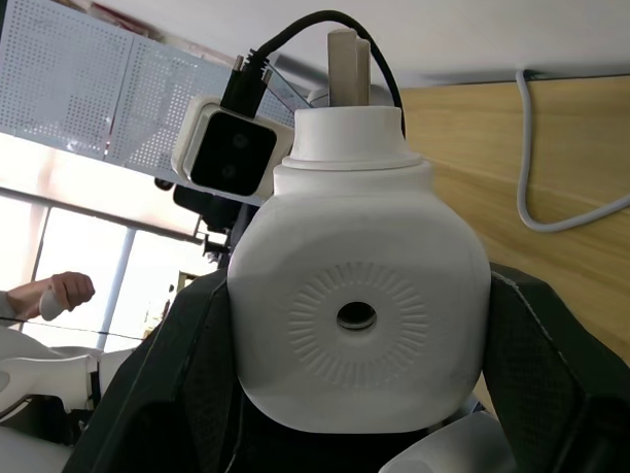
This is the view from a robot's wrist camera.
Operator: Pixel (576, 203) or pixel (384, 179): which one is farther away from the camera?
Robot: Pixel (576, 203).
Operator: Could you estimate how far pixel (365, 373) is from the camera?
Robot: Approx. 0.090 metres.
Operator: Please report the distance between the lens and pixel (503, 405).
Robot: Approx. 0.081 metres.
Operator: Please tell me the depth of pixel (389, 356) as seen from the camera.
Robot: Approx. 0.088 metres.
Operator: Assess if pixel (415, 261) is at a larger distance from the camera than pixel (277, 153). Yes or no?
Robot: No.
Operator: What's the 3D distance pixel (389, 356) to pixel (415, 261)?
Robot: Approx. 0.023 metres.
Operator: Any idea how far pixel (384, 179) is from pixel (576, 203)?
Robot: Approx. 0.321 metres.
